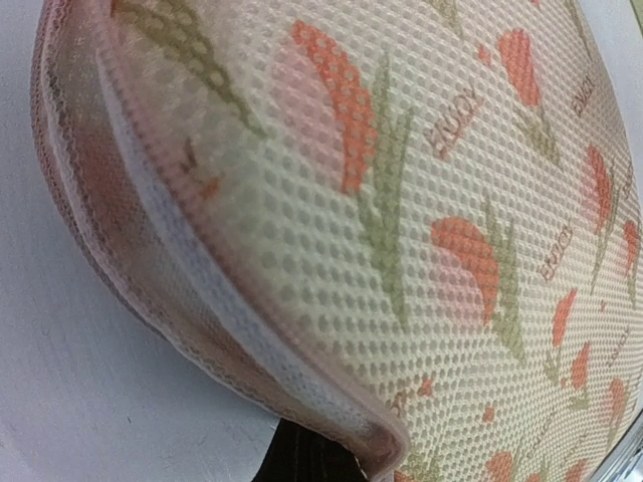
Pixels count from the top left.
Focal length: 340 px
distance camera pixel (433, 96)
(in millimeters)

About 65 mm

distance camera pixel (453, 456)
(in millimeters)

About 73 mm

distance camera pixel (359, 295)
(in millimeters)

About 61 mm

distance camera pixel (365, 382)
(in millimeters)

About 61 mm

